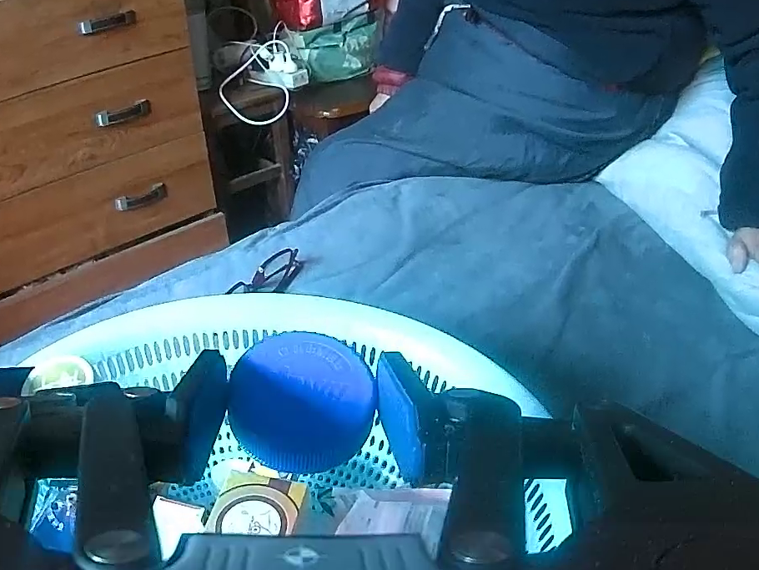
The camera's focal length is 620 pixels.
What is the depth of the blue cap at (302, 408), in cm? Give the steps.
True size ≈ 2.9 cm
Edge pixels: (302, 332), (302, 473)
Size in the image = 473 − 332 = 141 px
Depth = focal length × true size ÷ size in the image = 620 × 2.9 ÷ 141 = 12.8 cm
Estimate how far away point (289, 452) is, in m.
0.119
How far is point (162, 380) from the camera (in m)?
0.418
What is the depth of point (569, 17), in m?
0.659
